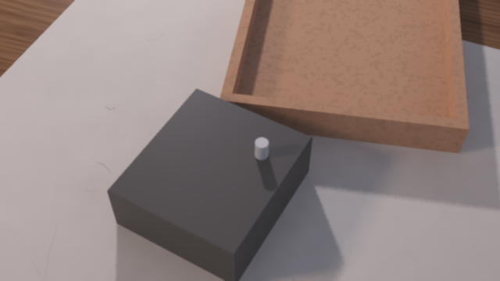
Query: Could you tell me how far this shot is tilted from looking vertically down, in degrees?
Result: 40
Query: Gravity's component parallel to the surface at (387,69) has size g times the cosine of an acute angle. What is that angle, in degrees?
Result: 90
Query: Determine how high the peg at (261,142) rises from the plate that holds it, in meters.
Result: 0.01
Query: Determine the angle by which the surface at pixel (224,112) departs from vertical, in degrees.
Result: 90
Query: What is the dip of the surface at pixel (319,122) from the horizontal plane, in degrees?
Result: 90
